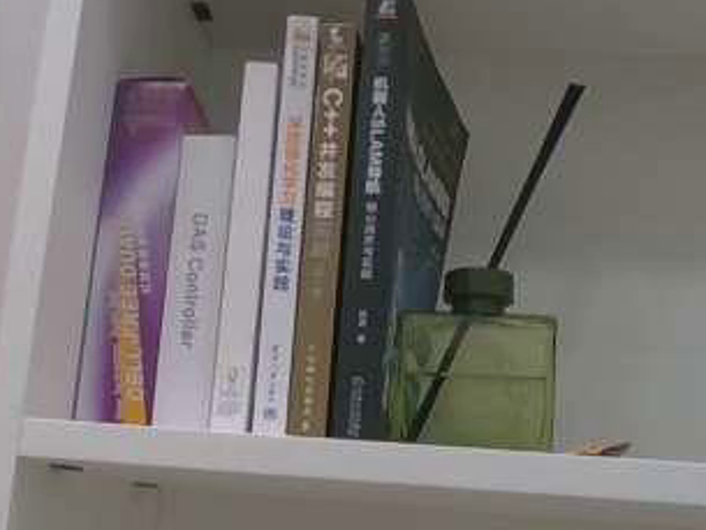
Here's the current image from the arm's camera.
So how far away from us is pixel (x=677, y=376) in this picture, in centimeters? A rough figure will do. 63 centimeters
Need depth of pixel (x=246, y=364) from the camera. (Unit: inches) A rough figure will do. 18 inches
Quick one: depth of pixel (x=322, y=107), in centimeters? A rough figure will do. 50 centimeters
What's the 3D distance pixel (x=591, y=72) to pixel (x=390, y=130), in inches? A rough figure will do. 10 inches
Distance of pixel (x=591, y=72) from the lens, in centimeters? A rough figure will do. 70 centimeters
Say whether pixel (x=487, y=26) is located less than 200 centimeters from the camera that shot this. yes
